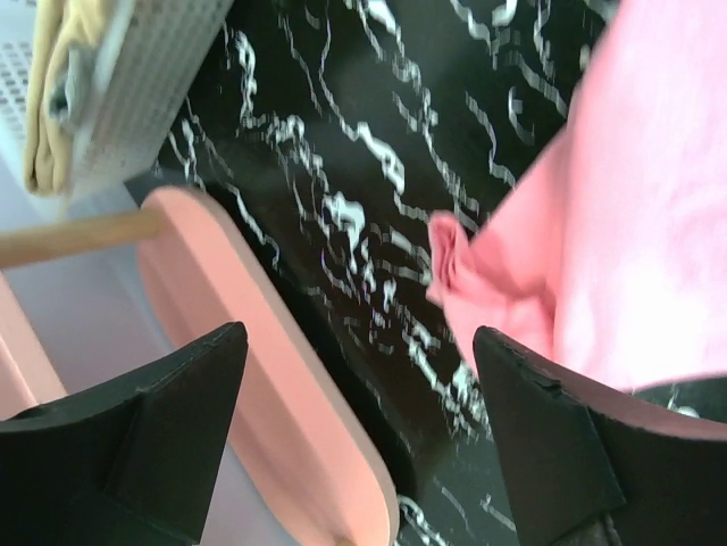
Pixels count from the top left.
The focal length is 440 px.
**Need the farther of the spot at (x=329, y=113) and the spot at (x=708, y=338) from the camera.
(a) the spot at (x=708, y=338)
(b) the spot at (x=329, y=113)**
b

**The spot at (x=529, y=372) — depth?
(a) 19.6 cm
(b) 38.4 cm
(c) 10.0 cm**
c

**What's the z-distance of the spot at (x=306, y=73) from the camera?
(a) 30.8 cm
(b) 60.3 cm**
a

